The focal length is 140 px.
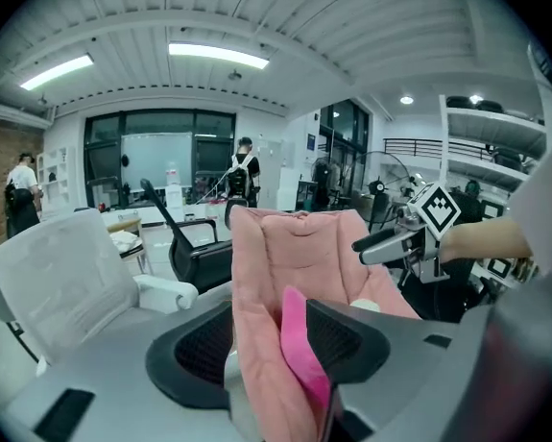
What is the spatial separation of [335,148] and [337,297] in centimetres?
553.4

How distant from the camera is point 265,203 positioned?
3.231 meters

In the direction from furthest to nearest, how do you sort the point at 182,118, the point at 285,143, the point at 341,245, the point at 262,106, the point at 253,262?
1. the point at 285,143
2. the point at 262,106
3. the point at 182,118
4. the point at 341,245
5. the point at 253,262

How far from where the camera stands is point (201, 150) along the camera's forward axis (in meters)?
2.882

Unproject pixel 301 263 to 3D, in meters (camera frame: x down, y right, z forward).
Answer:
(0.173, 0.106, 0.569)

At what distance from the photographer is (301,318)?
30.9 cm

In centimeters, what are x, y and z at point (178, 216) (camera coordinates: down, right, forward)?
(-11.1, -190.4, 249.3)

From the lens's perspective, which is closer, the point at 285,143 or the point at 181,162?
the point at 181,162

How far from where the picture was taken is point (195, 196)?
10.054 feet

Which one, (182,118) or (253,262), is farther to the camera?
(182,118)

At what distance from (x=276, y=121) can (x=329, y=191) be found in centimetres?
250.4

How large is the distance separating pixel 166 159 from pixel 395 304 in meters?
3.902

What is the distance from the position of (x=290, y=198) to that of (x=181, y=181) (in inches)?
99.79

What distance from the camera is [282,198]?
3.375 metres

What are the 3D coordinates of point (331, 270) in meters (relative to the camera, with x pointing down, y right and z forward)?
(0.215, 0.247, 0.595)

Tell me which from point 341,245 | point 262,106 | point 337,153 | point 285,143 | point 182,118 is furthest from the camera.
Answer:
point 337,153

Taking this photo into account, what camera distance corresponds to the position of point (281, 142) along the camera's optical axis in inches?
119.96

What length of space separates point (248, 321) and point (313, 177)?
4.355 m

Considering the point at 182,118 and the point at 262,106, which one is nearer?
the point at 182,118

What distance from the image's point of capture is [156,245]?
6.193ft

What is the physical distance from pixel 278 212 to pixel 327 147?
16.670 ft

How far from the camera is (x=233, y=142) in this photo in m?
3.111

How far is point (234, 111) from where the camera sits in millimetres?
2853
